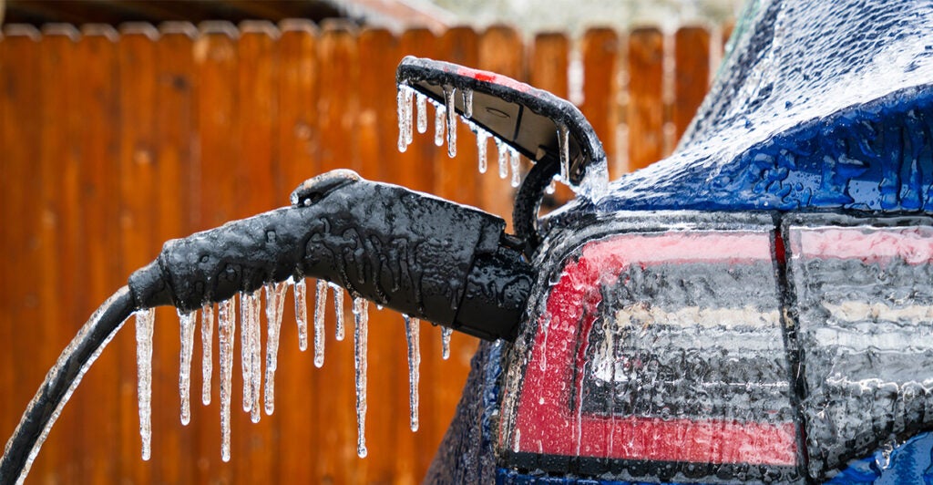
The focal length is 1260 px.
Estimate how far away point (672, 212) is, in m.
0.656
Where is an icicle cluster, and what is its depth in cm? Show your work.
Position in the image: (272, 348)
Edges: (138, 362), (449, 336)
Apparent size = sqrt((449 - 138)^2 + (362 - 336)^2) = 312 px
Real size: about 18.6 cm
Distance from the camera = focal length * real size / apparent size = 1260 * 18.6 / 312 = 75.1 cm
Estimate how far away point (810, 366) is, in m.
0.614
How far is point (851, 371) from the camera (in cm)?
61.1
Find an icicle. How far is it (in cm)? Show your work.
Position in the image: (360, 369)
Edges: (360, 298), (360, 457)
Apparent size = 457 - 298 = 159 px
Real size: about 9.5 cm
Distance from the camera = focal length * real size / apparent size = 1260 * 9.5 / 159 = 75.3 cm
